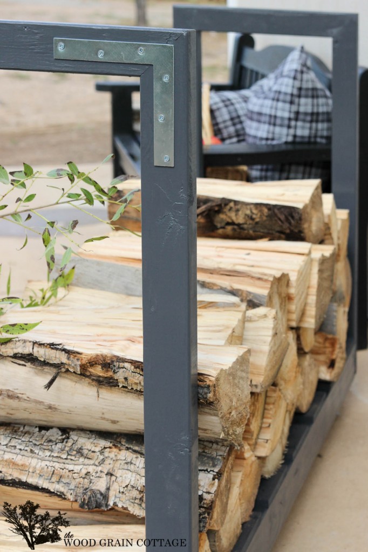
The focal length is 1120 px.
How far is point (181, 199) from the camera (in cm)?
140.0
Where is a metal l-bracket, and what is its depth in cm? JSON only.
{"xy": [142, 58], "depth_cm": 137.7}
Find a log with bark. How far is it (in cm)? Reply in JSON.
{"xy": [248, 209], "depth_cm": 202.6}
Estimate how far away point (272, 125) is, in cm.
270.0
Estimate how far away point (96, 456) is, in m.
1.638
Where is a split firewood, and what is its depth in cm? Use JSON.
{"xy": [227, 265], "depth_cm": 190.1}
